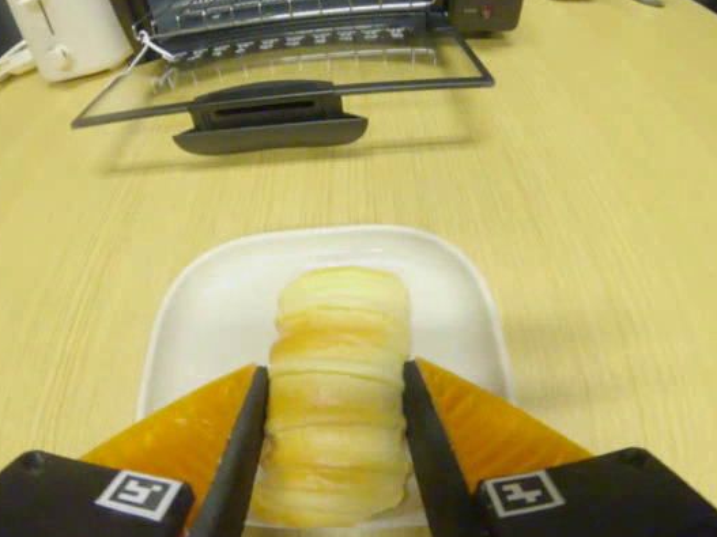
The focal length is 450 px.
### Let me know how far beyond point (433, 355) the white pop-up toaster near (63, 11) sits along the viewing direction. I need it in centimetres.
Estimated 9.6 cm.

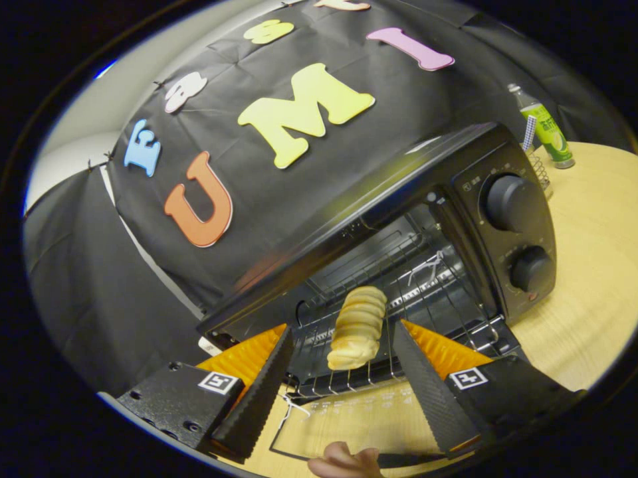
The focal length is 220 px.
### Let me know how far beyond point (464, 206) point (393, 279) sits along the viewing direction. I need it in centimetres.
Estimated 18.7 cm.

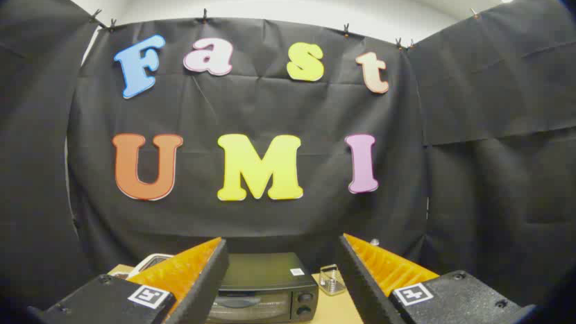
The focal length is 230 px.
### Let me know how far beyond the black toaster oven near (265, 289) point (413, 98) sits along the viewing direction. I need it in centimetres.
Estimated 68.8 cm.

